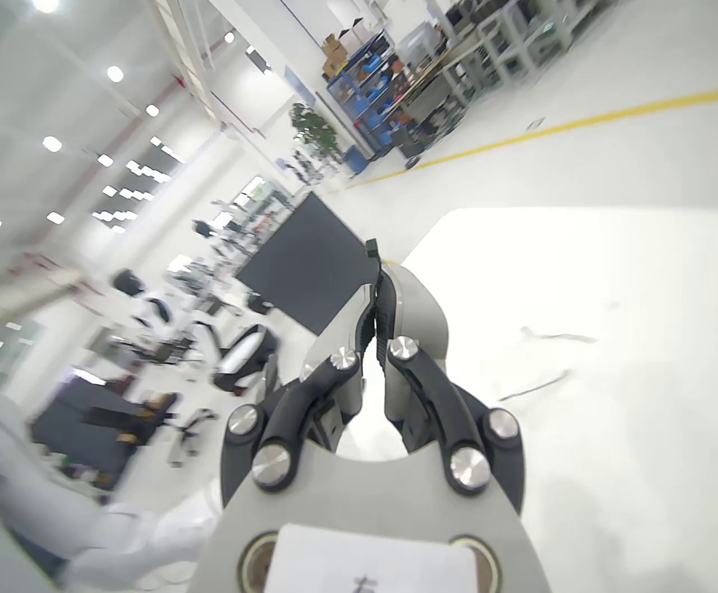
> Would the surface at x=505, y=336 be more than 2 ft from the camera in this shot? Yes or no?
No
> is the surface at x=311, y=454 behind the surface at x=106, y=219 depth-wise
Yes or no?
No
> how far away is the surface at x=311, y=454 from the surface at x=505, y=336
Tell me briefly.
Just about 1.4 ft.
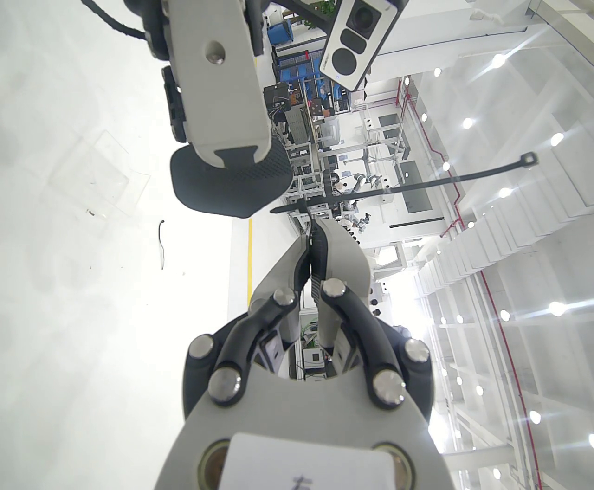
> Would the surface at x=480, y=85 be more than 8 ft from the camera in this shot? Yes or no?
Yes
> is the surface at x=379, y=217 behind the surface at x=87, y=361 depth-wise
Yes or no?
Yes
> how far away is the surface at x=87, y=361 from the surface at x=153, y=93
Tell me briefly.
Just about 1.6 ft.
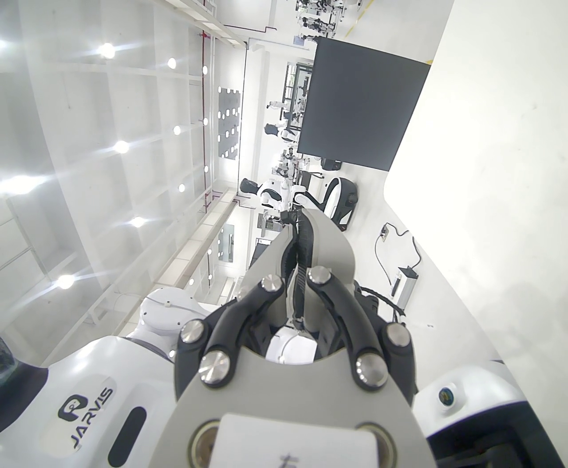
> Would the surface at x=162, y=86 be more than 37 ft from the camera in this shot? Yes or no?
No
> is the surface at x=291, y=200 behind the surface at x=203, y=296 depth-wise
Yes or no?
No
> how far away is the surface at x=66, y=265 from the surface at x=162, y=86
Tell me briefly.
Just about 13.9 ft.
